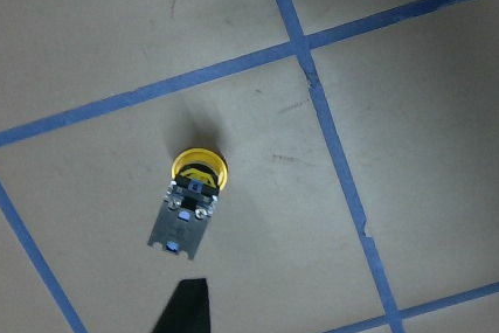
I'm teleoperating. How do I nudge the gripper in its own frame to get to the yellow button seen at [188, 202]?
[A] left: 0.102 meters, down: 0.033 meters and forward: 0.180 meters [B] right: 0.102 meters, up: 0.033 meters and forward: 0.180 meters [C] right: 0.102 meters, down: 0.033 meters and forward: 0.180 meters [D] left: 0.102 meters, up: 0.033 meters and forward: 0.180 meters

[A]

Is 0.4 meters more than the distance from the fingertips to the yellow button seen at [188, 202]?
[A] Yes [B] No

[A]

